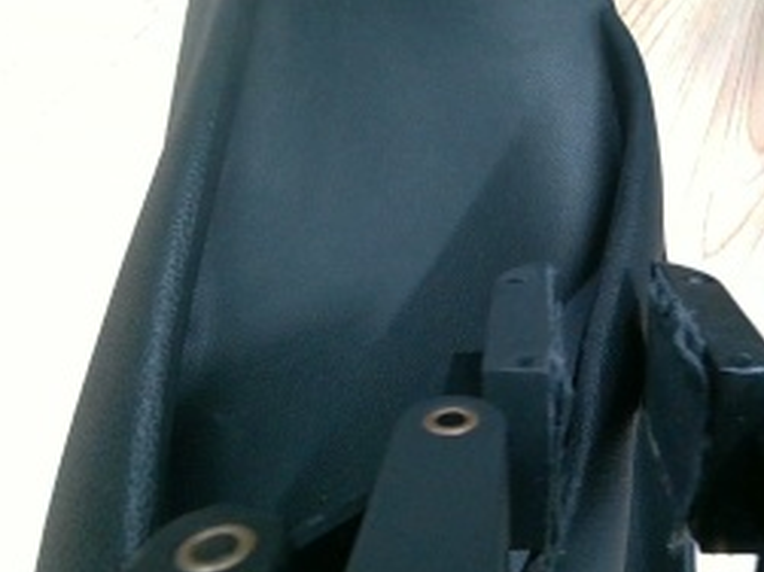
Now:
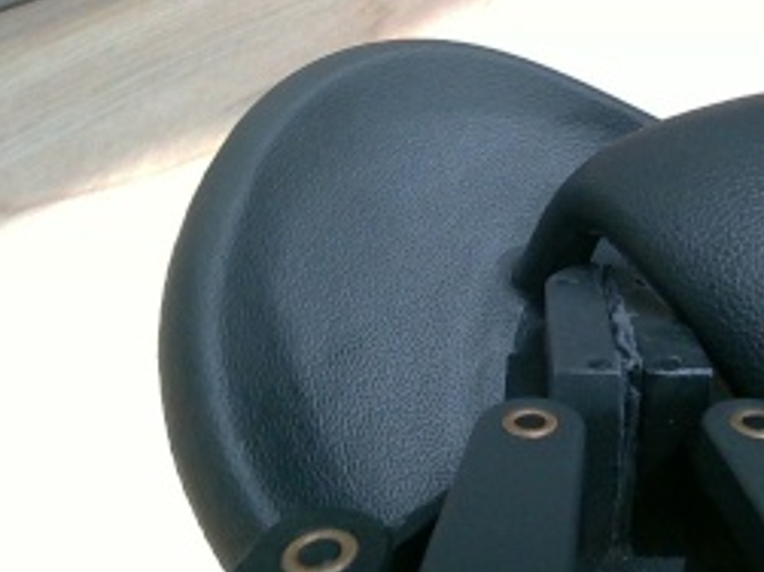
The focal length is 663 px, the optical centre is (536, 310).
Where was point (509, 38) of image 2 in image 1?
out of view
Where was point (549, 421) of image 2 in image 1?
on the gripper
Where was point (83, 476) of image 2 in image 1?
out of view
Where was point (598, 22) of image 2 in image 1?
out of view
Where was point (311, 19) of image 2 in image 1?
out of view
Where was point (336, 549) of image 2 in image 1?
on the gripper
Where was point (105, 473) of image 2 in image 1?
out of view
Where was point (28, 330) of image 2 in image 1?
out of view
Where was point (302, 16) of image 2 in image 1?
out of view
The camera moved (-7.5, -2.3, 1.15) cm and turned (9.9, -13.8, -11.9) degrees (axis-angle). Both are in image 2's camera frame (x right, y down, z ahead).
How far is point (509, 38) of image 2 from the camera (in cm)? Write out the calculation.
In image 1: out of view, so can't triangulate
Estimated depth ≈ 15.1 cm
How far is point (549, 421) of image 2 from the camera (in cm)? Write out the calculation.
In image 1: it moves with the camera, so can't triangulate
Estimated depth ≈ 7.4 cm
